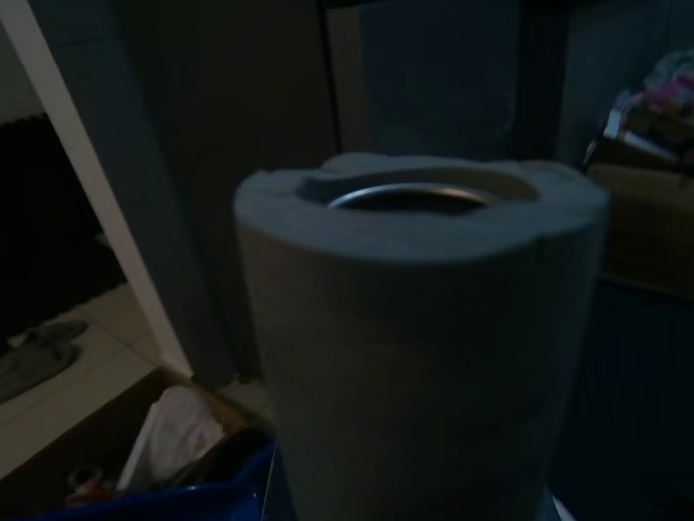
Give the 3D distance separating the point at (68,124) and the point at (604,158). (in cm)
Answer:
111.1 centimetres
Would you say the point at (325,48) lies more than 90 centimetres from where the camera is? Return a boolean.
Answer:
false
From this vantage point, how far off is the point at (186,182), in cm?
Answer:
81.4 centimetres
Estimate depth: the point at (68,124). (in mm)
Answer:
753 millimetres
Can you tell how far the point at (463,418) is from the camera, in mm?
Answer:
63 millimetres
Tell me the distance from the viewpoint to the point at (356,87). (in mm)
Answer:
511 millimetres
